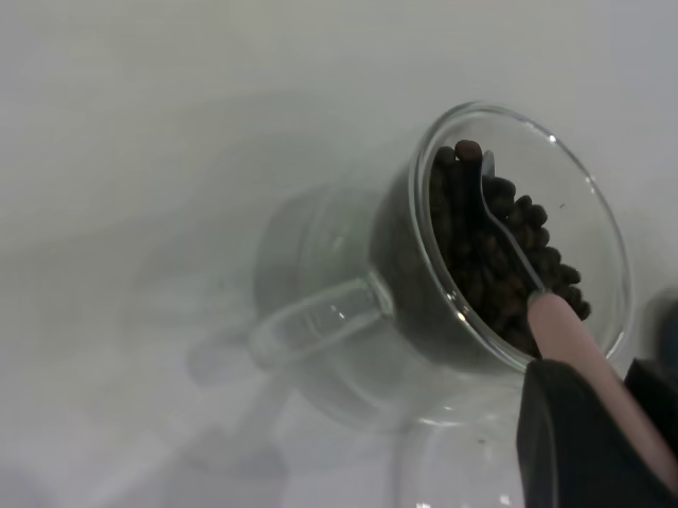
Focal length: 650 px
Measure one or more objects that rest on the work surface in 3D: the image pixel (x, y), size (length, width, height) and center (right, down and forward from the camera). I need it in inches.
- clear glass mug: [379, 301]; [4.6, 4.1, 3.1]; [1.2, 0.0, 8.7] in

